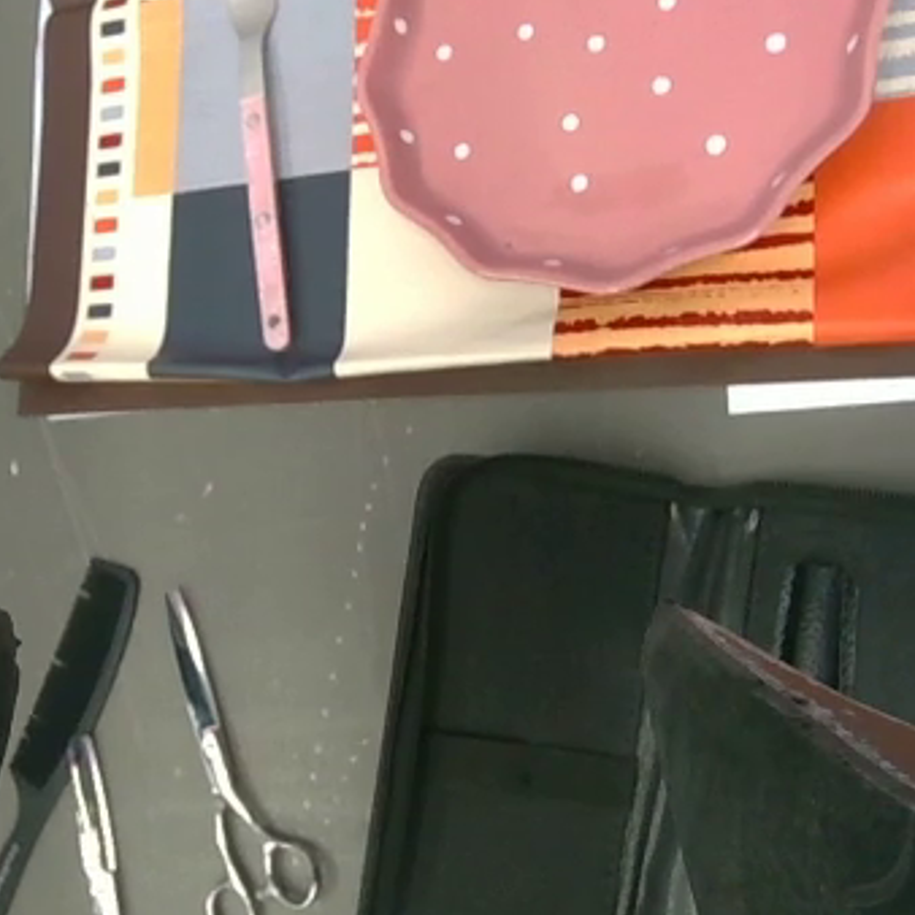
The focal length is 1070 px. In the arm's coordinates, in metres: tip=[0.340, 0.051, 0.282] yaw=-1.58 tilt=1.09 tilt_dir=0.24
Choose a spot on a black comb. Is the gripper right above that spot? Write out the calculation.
Black comb: pixel (96, 637)
Spot straight below the gripper: (645, 648)
Error right in the picture ≈ -0.250 m
Error up in the picture ≈ 0.004 m
Picture right, in the arm's axes = (cos(yaw), sin(yaw)) = (cos(-1.58), sin(-1.58)) = (-0.009, -1.000)
Picture up, in the arm's axes = (-sin(yaw), cos(yaw)) = (1.000, -0.009)
Move = error right · picture right + error up · picture up = -0.250 · (-0.009, -1.000) + 0.004 · (1.000, -0.009) = (0.006, 0.250) m
Goal = tip + move = (0.340, 0.051) + (0.006, 0.250) = (0.346, 0.301) m
Distance to move = √(0.006² + 0.250²) = 0.250 m
Lined up (within 0.02 m)? 0.250 ≥ 0.02, so no
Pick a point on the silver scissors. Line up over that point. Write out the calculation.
Silver scissors: pixel (288, 862)
Spot straight below the gripper: (645, 648)
Error right in the picture ≈ -0.150 m
Error up in the picture ≈ -0.088 m
Picture right, in the arm's axes = (cos(yaw), sin(yaw)) = (cos(-1.58), sin(-1.58)) = (-0.009, -1.000)
Picture up, in the arm's axes = (-sin(yaw), cos(yaw)) = (1.000, -0.009)
Move = error right · picture right + error up · picture up = -0.150 · (-0.009, -1.000) + (-0.088) · (1.000, -0.009) = (-0.087, 0.151) m
Goal = tip + move = (0.340, 0.051) + (-0.087, 0.151) = (0.253, 0.202) m
Distance to move = √((-0.087)² + 0.151²) = 0.174 m
Lined up before moving (within 0.02 m)? 0.174 ≥ 0.02, so no
